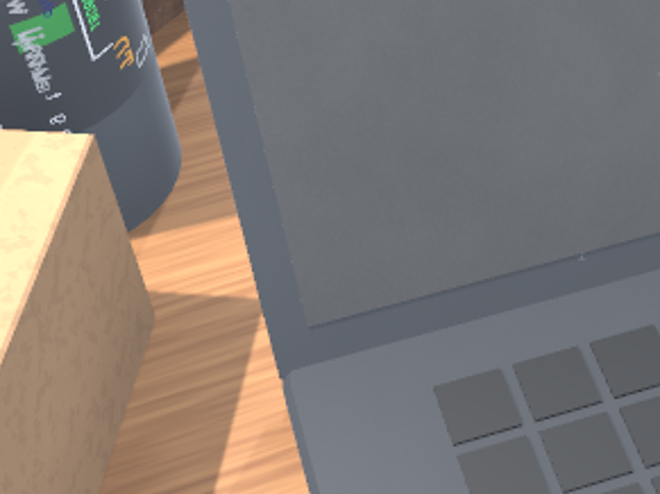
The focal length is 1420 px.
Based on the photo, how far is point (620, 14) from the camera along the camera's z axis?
12.47 inches

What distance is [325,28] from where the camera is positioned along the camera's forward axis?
30.8 centimetres

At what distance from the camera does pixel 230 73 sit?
30.9 centimetres

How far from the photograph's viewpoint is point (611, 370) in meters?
0.322

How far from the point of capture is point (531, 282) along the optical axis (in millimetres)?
336

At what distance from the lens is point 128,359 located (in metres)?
0.345

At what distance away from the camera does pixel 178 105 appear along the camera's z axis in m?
0.413

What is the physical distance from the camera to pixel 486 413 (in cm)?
31.9

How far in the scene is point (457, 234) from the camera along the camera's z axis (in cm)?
32.8
